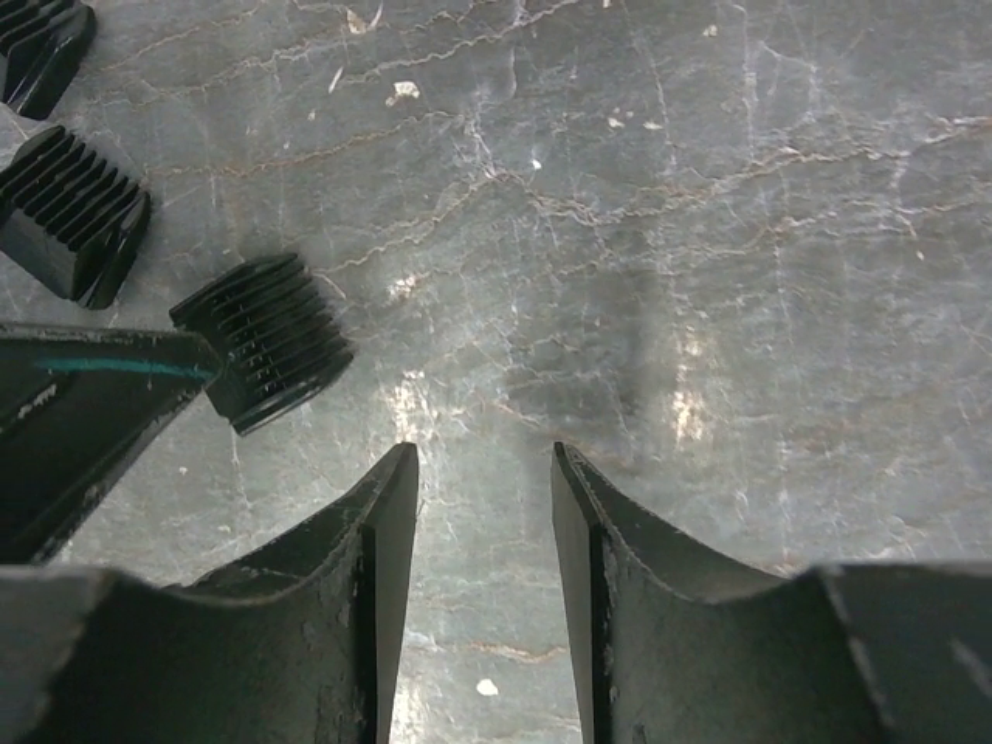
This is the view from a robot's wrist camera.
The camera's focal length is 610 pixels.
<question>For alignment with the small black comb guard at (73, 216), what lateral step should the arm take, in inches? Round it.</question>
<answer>About 5in to the left, I think.</answer>
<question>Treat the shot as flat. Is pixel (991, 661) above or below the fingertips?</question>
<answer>In the shot, pixel (991, 661) is below the fingertips.</answer>
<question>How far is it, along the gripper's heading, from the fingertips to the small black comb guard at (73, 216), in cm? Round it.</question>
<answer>9cm.</answer>
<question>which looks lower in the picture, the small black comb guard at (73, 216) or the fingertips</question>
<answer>The fingertips are lower in the picture.</answer>
